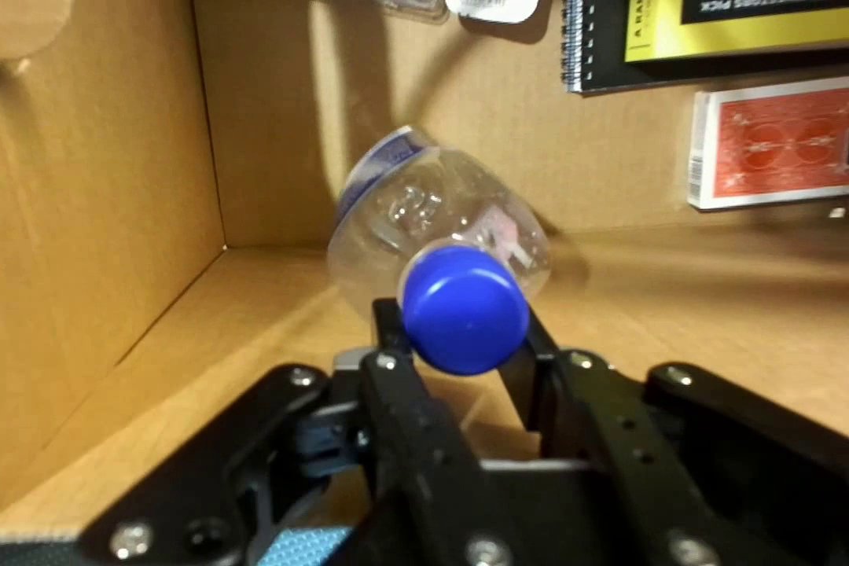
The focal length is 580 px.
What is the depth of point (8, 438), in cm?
14.4
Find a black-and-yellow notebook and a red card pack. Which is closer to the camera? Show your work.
Black-and-yellow notebook: at (723, 40), depth ≈ 28.6 cm
Red card pack: at (778, 145), depth ≈ 32.5 cm
Compare the depths: 28.6 < 32.5
Answer: black-and-yellow notebook
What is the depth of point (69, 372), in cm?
17.7
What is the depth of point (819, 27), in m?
0.282
